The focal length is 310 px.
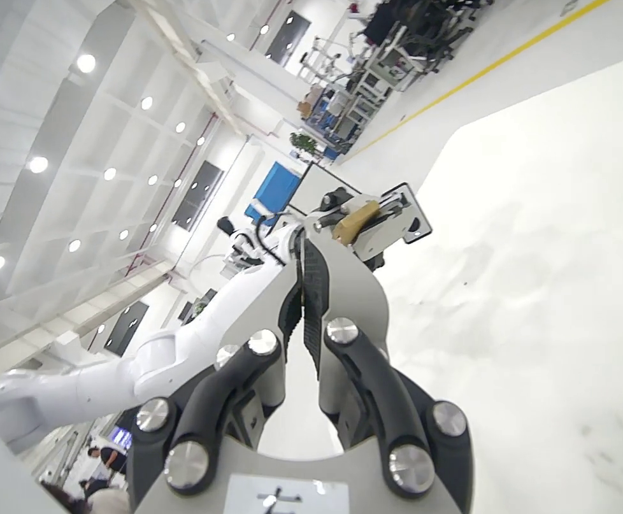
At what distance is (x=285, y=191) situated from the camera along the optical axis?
8.265 ft

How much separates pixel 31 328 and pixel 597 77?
19.443 ft

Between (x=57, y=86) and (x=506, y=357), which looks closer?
(x=506, y=357)

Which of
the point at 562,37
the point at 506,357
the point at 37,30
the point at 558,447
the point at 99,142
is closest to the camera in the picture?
the point at 558,447

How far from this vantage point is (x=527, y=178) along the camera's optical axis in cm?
37.2

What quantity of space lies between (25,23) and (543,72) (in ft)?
12.358

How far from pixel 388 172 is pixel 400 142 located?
52.0 centimetres

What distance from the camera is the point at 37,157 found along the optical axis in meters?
2.927

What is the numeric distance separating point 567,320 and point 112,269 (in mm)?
6362

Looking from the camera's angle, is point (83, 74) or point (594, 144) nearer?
point (594, 144)

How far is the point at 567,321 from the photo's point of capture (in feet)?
0.798

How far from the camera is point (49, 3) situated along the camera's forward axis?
2.167m

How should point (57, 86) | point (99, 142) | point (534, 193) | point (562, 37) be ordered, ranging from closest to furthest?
1. point (534, 193)
2. point (562, 37)
3. point (57, 86)
4. point (99, 142)

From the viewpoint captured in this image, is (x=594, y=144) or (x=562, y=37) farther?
(x=562, y=37)

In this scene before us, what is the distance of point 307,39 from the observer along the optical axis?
5743mm

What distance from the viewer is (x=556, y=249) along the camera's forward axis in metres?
0.286

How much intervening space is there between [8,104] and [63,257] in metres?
2.383

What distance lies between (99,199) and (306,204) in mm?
3588

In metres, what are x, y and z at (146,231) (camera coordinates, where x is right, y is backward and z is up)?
(-3.259, -5.931, 0.525)

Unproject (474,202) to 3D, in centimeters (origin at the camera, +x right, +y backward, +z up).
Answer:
(23.5, -44.6, 7.7)

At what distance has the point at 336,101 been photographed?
5551 millimetres

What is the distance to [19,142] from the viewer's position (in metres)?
2.586

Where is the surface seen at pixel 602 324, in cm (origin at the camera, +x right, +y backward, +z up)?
(20.8, -21.7, -4.8)
